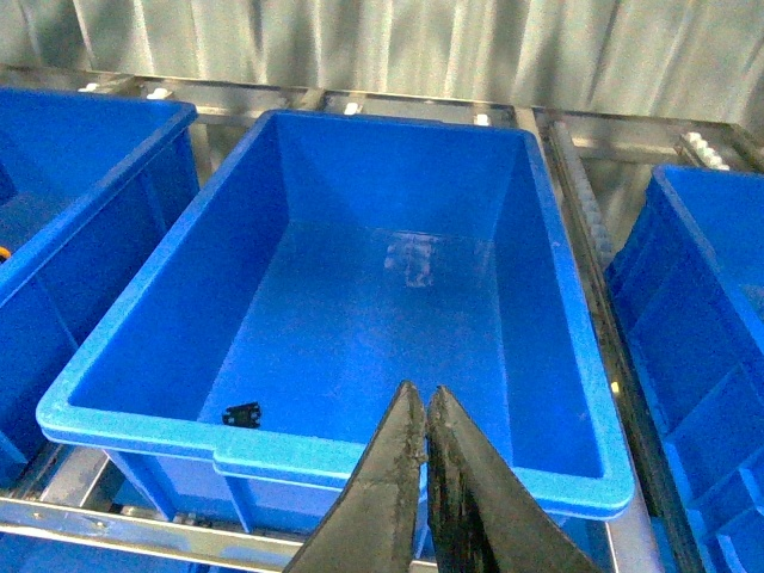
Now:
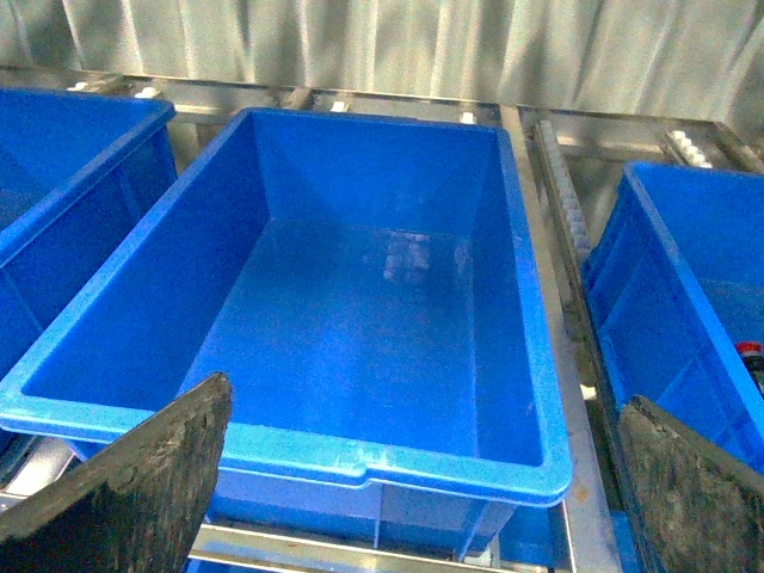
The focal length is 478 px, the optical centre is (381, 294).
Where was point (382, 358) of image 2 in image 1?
[411, 363]
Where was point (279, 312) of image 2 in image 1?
[304, 316]
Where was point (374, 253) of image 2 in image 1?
[396, 255]
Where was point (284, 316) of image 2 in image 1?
[309, 321]
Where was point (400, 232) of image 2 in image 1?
[421, 234]
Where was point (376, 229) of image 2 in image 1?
[396, 232]
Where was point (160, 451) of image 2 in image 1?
on the gripper
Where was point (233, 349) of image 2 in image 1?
[260, 354]
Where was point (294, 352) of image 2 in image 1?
[321, 357]
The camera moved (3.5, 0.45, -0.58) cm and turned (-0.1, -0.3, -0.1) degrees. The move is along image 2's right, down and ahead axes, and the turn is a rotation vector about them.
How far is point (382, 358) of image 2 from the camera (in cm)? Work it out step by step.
In image 1: (411, 363)
Lens distortion: small
With the camera's turn undone = (411, 363) rotated by (0.1, 0.3, 0.1) degrees = (413, 362)
Disparity in x = 413 − 382 = 31 px
Pixels from centre = 413 − 381 = 32 px
Depth = (focal length × move right − pixels from centre × move ahead) / disparity = (478 × 3.5 − 32 × (-0.58)) / 31 = (1673 − (-18.56)) / 31 = 1691.56 / 31 = 54.6 cm
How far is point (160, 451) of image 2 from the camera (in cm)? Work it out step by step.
In image 1: it moves with the camera, so can't triangulate
Depth ≈ 7.5 cm
